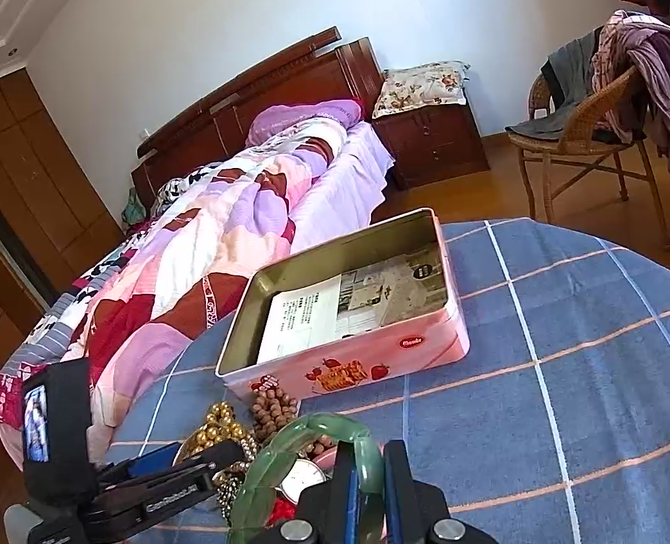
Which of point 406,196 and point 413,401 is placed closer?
point 413,401

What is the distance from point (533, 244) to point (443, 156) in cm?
185.9

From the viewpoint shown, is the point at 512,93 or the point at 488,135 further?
the point at 488,135

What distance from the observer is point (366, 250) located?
393mm

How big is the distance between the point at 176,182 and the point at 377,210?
126.7cm

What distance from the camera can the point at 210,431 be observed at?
0.967ft

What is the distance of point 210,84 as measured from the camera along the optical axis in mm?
2461

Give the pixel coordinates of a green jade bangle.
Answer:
(291,453)

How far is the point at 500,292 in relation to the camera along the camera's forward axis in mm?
293

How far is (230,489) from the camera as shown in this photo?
23.8cm

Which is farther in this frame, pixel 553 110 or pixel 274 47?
pixel 274 47

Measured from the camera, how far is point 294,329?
15.04 inches

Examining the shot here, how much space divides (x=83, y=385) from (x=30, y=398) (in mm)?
36

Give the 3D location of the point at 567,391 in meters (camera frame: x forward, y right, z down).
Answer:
(0.196, 0.138, 0.066)

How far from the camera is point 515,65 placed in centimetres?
190.8

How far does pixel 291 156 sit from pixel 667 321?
136.0cm

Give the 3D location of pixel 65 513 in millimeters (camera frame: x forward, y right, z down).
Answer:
(133, -138, 108)

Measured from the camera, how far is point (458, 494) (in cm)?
18.0
